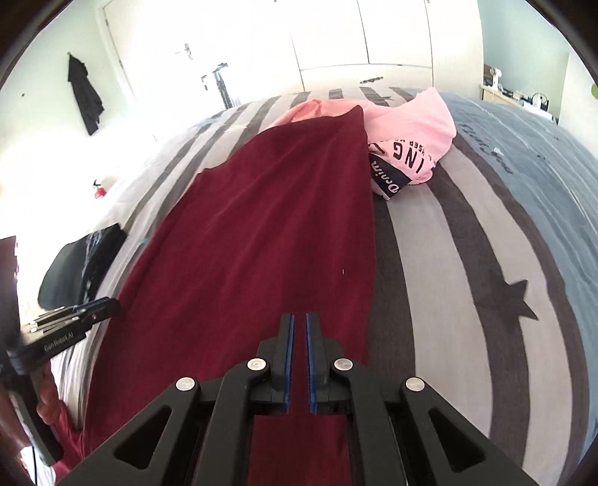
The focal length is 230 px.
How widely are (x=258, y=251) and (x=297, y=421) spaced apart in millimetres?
135

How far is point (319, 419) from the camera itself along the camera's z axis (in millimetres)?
110

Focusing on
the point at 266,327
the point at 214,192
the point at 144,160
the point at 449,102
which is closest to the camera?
the point at 266,327

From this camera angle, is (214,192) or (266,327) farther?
(214,192)

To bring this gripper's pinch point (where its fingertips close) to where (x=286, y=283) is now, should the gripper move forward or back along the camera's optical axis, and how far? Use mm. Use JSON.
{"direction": "forward", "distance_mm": 36}

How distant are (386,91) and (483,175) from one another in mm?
460

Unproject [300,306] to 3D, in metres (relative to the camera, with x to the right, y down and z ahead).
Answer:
(0.001, 0.038, 0.156)

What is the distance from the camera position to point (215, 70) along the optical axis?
40.42 inches

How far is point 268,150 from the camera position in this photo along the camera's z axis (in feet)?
0.847

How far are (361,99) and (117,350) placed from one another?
660 millimetres

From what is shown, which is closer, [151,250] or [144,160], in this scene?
[151,250]

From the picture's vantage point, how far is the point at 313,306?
6.06 inches

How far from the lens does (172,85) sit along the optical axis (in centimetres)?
136.8

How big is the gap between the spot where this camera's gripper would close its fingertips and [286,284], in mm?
39

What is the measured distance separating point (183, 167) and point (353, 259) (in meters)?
0.394

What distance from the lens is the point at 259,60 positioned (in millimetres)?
915

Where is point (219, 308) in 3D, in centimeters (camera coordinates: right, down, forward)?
(-6.4, 4.6, 17.3)

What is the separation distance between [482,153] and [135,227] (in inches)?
22.27

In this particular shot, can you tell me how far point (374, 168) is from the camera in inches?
7.64

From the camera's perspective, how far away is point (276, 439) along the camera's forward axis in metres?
0.108

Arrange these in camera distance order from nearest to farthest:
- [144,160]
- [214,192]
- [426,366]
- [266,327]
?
[426,366], [266,327], [214,192], [144,160]

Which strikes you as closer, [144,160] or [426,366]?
[426,366]

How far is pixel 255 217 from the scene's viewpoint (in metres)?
0.217

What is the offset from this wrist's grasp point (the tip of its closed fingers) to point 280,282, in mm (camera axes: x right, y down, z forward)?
(-14, -14, 38)

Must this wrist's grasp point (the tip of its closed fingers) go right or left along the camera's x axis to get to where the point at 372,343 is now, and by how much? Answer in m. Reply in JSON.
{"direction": "right", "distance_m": 0.047}

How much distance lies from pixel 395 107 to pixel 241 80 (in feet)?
3.457

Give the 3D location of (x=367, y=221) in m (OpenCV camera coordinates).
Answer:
(0.054, -0.024, 0.175)
